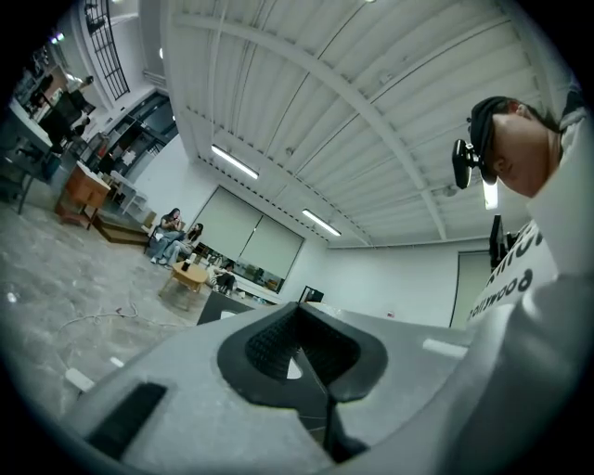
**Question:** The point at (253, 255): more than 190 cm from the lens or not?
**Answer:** yep

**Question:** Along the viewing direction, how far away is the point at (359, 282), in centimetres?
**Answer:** 343.1 cm

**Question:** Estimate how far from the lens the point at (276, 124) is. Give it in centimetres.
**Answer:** 182.3 cm

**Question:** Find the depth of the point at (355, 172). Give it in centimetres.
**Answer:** 204.6 cm

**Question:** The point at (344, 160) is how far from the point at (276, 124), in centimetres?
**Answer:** 119.0 cm

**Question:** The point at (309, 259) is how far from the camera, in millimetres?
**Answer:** 4947 mm

